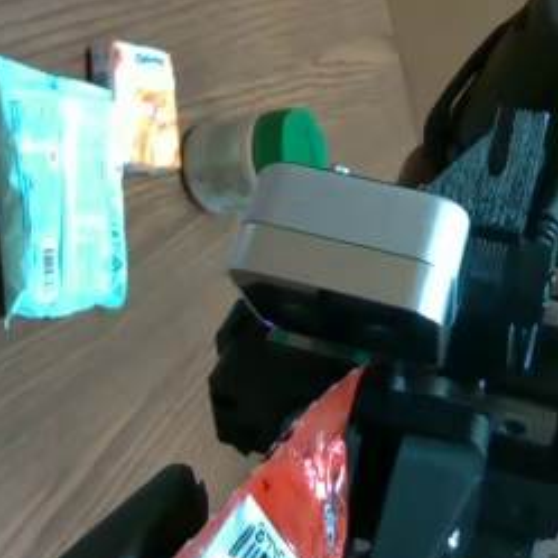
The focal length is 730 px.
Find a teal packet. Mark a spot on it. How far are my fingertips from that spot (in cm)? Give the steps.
Where the fingertips would meet: pixel (376, 501), depth ≈ 9.5 cm
Teal packet: pixel (54, 160), depth ≈ 37.2 cm
Forward = object depth - fingertip depth = 37.2 - 9.5 = 27.7 cm
Right of the fingertips ≈ -16.8 cm
Down from the fingertips ≈ -7.7 cm
Total distance = √(forward² + right² + down²) = √(27.7² + (-16.8)² + (-7.7)²) = 33.3 cm
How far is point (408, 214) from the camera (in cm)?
13.2
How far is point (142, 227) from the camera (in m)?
0.465
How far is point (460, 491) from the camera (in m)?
0.164
